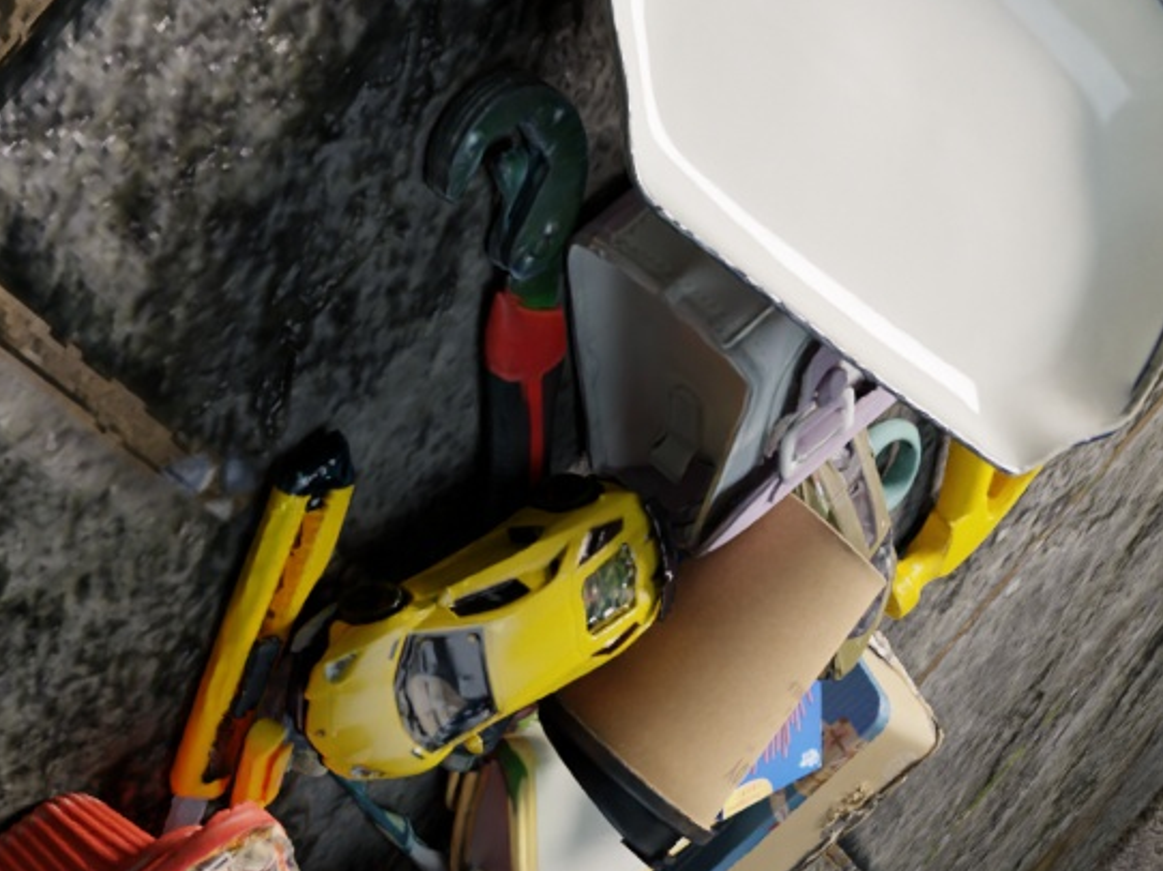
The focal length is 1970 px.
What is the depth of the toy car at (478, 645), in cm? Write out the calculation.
Edge pixels: (300, 734), (657, 531)
Physical size parallel to the image plane ≈ 14.2 cm
Apparent size = √((657 − 300)² + (734 − 531)²) = 411 px
Distance from the camera = focal length × physical size ÷ apparent size = 1970 × 14.2 ÷ 411 = 68.1 cm
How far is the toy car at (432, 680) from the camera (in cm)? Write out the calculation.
Edge pixels: (294, 742), (484, 657)
Physical size parallel to the image plane ≈ 7.6 cm
Apparent size = √((484 − 294)² + (742 − 657)²) = 208 px
Distance from the camera = focal length × physical size ÷ apparent size = 1970 × 7.6 ÷ 208 = 72.0 cm
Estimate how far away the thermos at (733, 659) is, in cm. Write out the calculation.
Edge pixels: (590, 799), (849, 542)
Physical size parallel to the image plane ≈ 14.2 cm
Apparent size = √((849 − 590)² + (799 − 542)²) = 365 px
Distance from the camera = focal length × physical size ÷ apparent size = 1970 × 14.2 ÷ 365 = 76.6 cm
